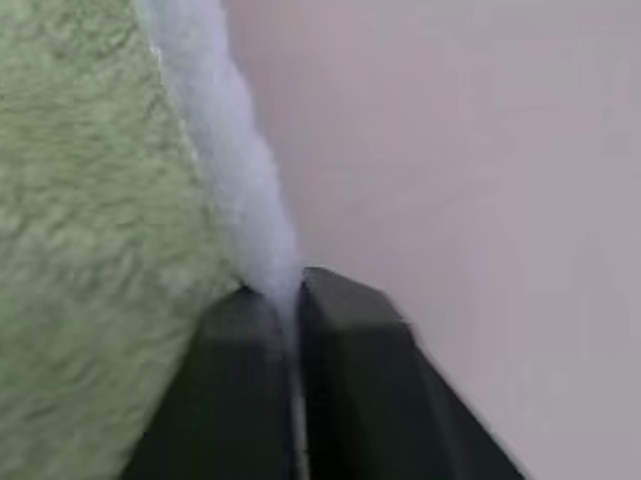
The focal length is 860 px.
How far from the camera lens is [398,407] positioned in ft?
0.23

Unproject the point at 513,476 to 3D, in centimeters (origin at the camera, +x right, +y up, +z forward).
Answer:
(1.5, -1.9, 7.0)

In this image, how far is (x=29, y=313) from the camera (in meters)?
0.09

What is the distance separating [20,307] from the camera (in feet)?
0.29

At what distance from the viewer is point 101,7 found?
10.0 cm

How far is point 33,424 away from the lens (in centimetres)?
8.7

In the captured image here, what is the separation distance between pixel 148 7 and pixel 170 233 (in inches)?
1.14

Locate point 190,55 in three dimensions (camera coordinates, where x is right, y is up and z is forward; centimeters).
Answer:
(-1.6, 2.3, 10.5)

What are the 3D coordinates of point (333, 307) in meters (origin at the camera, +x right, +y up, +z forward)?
(0.001, -0.006, 0.083)

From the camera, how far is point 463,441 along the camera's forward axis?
0.231ft

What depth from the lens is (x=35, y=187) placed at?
0.298ft

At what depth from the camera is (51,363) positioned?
0.09 meters

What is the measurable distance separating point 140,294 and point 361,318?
0.03 metres

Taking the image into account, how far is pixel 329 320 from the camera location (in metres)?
0.08
